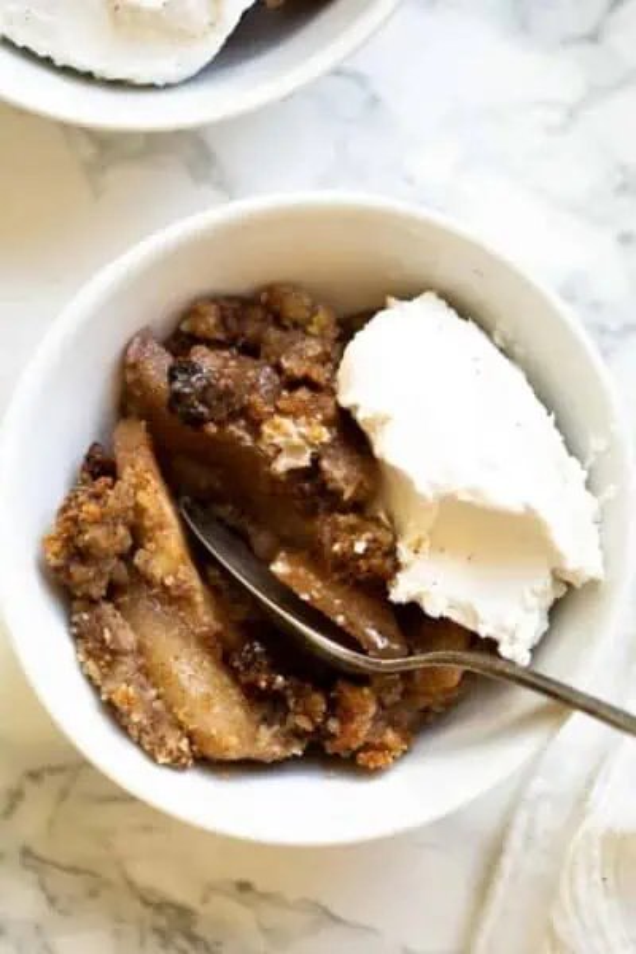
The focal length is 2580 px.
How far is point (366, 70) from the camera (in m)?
0.60
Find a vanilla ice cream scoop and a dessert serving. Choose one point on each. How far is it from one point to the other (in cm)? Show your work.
Vanilla ice cream scoop: pixel (469, 474), depth ≈ 51.6 cm
Dessert serving: pixel (326, 511), depth ≈ 53.1 cm
Difference in the image plane ≈ 3.0 cm
Depth difference = 53.1 - 51.6 = 1.5 cm
Straight-line distance = √(difference in the image plane² + depth difference²) = √(3.0² + 1.5²) = 3.4 cm
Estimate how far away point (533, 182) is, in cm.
59.6
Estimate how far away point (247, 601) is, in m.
0.54
